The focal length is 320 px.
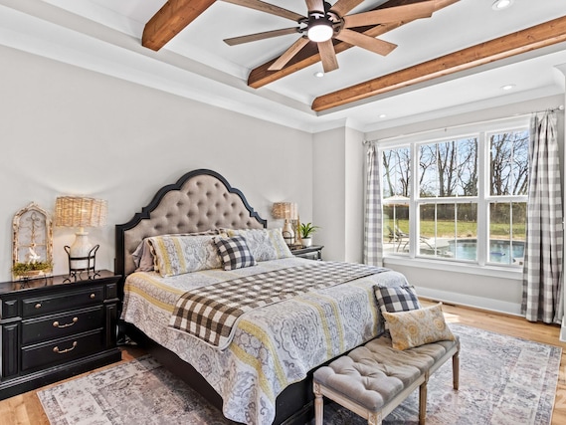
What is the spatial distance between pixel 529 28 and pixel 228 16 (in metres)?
2.66

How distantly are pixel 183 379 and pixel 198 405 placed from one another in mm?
231

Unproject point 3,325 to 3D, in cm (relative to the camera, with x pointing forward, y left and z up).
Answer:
(226, 194, -79)

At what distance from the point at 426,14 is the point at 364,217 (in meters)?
3.55

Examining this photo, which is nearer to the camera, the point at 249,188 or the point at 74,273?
the point at 74,273

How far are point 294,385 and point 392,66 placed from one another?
3.43m

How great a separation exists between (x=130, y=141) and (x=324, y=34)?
7.16 ft

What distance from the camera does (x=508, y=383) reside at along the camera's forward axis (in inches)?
95.3

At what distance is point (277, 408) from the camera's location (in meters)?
1.77

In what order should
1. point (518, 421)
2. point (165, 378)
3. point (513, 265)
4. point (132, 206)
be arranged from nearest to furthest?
point (518, 421) < point (165, 378) < point (132, 206) < point (513, 265)

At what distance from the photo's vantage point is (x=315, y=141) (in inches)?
213

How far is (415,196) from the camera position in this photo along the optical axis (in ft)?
16.3

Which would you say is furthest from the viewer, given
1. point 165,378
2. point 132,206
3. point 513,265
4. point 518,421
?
point 513,265

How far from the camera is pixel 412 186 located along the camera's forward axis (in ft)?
16.4

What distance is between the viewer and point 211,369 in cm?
191

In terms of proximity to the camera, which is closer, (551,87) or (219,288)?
(219,288)

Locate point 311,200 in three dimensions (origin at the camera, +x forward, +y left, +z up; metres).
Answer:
(5.44, -0.49, 0.20)

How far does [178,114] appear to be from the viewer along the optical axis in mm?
3695

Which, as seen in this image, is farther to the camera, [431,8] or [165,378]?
[165,378]

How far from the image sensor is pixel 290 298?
213 cm

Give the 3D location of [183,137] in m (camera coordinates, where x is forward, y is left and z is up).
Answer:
(3.74, 1.15, 0.86)

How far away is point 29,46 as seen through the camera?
2.70 meters

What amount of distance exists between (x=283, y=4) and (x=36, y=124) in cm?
230
